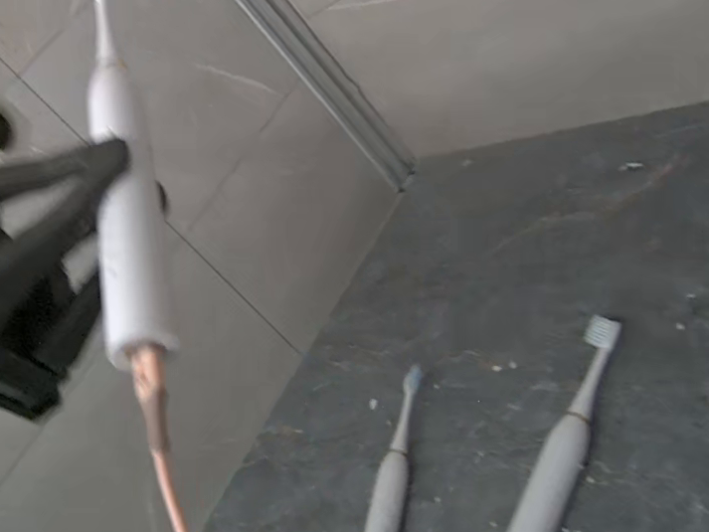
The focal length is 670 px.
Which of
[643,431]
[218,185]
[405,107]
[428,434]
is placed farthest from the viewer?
[405,107]

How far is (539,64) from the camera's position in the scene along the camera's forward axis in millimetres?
697

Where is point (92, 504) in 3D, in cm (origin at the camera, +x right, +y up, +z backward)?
(-28.9, -24.2, -71.2)

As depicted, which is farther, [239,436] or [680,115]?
[239,436]

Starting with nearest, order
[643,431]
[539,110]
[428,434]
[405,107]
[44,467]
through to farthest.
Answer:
[643,431], [428,434], [44,467], [539,110], [405,107]

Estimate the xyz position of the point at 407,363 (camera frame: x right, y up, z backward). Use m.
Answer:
(0.043, -0.084, -0.650)

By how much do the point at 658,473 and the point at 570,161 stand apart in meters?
0.324

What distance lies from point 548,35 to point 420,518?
431mm

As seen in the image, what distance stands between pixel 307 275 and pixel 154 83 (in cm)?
30.1

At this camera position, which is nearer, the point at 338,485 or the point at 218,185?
the point at 338,485

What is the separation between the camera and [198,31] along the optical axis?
2.530 ft

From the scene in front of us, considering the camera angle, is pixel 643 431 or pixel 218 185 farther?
pixel 218 185

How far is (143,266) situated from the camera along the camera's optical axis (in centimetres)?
21.6

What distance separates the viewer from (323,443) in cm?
65.2

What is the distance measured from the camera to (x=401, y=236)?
0.801 meters

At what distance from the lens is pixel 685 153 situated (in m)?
0.584

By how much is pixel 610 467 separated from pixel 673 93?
0.347 metres

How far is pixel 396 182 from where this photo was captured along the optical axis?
3.116ft

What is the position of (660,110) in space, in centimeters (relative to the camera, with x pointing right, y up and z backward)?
(27.9, 13.8, -66.4)

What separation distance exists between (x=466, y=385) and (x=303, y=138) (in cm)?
41.3

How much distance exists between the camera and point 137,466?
742 mm

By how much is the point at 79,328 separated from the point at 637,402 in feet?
1.202

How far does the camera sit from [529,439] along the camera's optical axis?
507 mm
